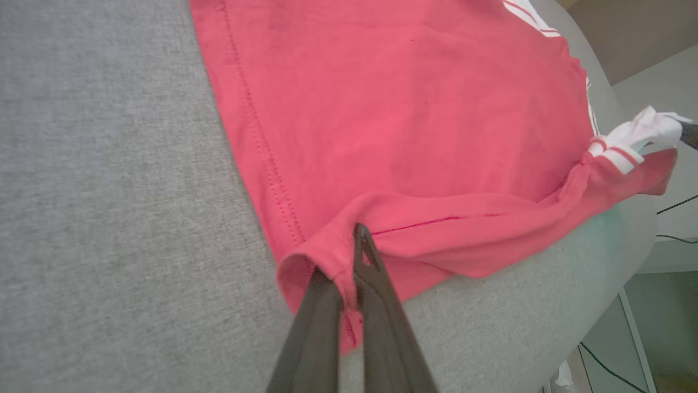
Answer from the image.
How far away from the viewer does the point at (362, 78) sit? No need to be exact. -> ~161 millimeters
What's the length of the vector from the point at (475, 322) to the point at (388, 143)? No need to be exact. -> ~129 millimeters
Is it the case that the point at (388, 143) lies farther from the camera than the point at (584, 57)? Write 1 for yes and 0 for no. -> 0
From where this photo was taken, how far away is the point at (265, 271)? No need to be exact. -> ~119 millimeters
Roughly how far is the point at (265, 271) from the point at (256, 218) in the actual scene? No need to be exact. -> ~24 millimeters
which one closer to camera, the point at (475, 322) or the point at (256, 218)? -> the point at (256, 218)
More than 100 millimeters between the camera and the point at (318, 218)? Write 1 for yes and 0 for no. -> 1
